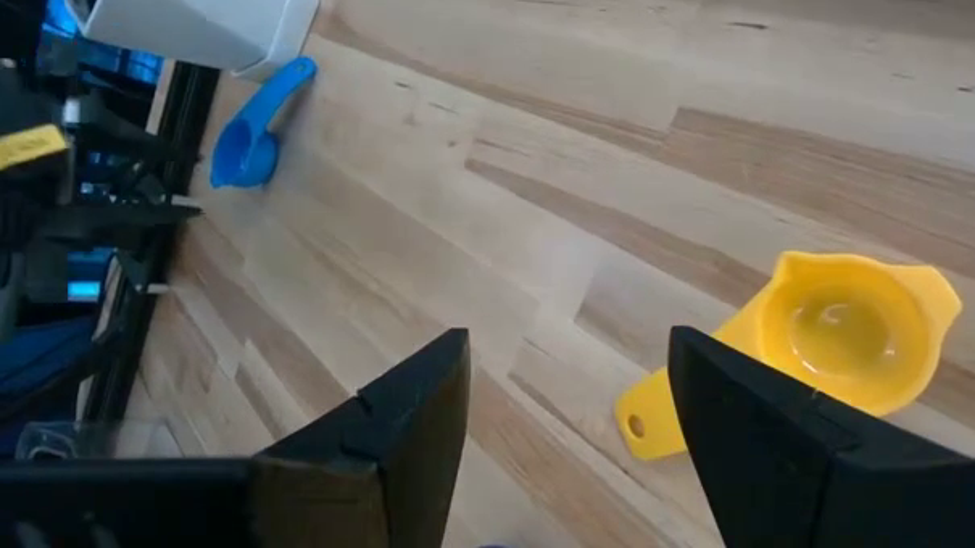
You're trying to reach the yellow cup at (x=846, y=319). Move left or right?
My answer: right.
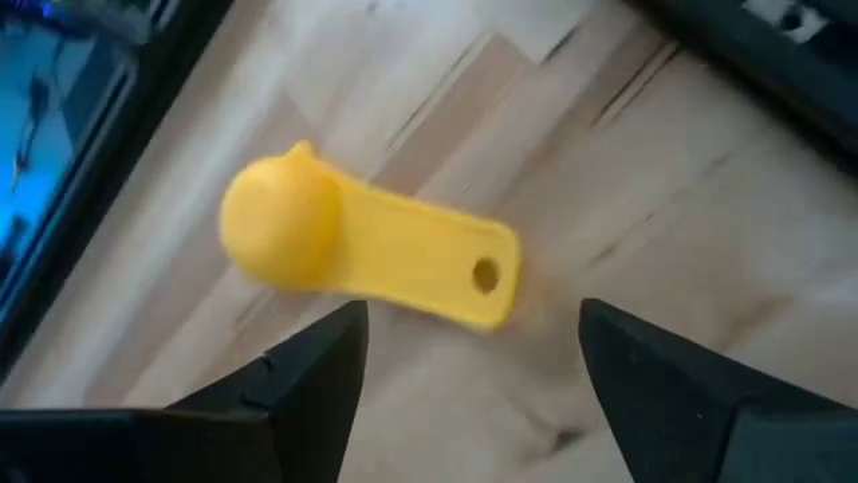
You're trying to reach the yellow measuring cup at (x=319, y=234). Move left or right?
My answer: left.
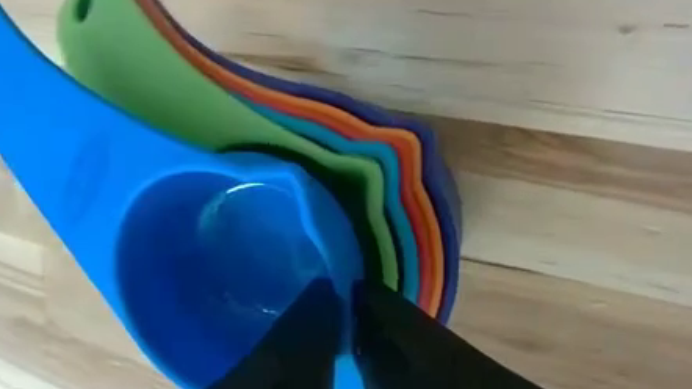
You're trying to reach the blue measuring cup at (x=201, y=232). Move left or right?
My answer: left.
